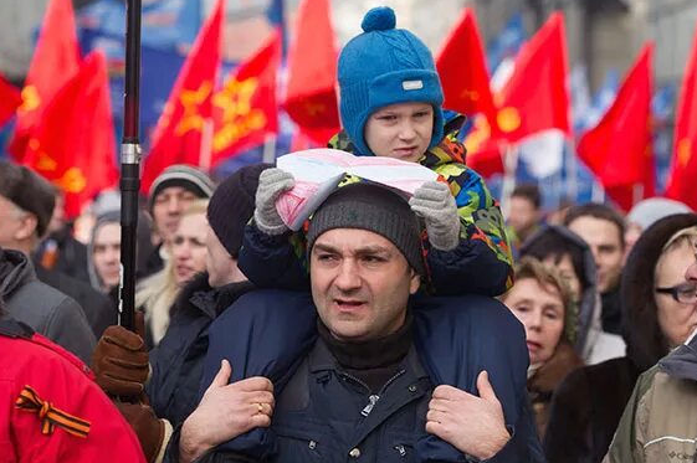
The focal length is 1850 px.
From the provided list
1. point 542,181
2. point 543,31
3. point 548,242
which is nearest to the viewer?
point 548,242

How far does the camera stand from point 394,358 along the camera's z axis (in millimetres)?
4172

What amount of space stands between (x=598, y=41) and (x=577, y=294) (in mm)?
70631

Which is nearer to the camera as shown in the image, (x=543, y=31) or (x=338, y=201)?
(x=338, y=201)

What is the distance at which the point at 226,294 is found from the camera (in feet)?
15.1

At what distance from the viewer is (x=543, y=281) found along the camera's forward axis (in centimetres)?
648

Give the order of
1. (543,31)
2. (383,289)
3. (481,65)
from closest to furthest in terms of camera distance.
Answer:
1. (383,289)
2. (481,65)
3. (543,31)

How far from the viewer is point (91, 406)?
3.64m

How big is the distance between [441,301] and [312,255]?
1.11 feet

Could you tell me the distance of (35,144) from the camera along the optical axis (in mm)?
11664

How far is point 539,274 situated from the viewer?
6.49 metres

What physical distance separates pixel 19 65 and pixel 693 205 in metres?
27.0

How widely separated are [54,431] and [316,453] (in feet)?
2.43

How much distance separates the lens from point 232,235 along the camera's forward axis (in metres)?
4.89

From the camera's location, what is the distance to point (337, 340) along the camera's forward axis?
164 inches

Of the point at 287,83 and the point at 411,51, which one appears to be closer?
the point at 411,51

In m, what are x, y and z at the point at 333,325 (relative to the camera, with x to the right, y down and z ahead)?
(-0.03, 0.21, 4.07)

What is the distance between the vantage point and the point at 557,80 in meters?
14.3

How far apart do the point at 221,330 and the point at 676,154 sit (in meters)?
8.46

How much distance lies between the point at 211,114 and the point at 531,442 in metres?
8.14

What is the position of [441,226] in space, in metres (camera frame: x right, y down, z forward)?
(0.20, -0.01, 4.03)

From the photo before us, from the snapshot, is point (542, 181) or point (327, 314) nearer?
point (327, 314)

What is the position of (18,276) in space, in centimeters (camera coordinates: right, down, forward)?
(-98, 13, 546)
